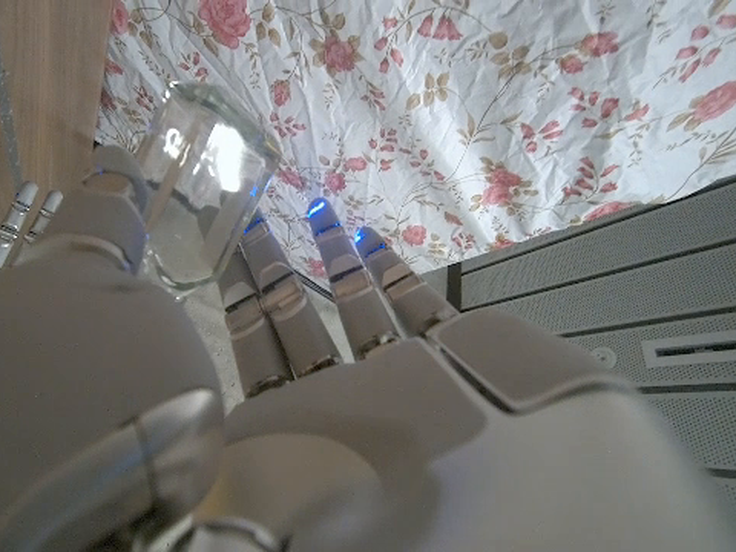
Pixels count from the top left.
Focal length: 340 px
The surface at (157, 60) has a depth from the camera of 54 cm.
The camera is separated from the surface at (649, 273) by 133 cm.
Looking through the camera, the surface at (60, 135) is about 50 cm away.
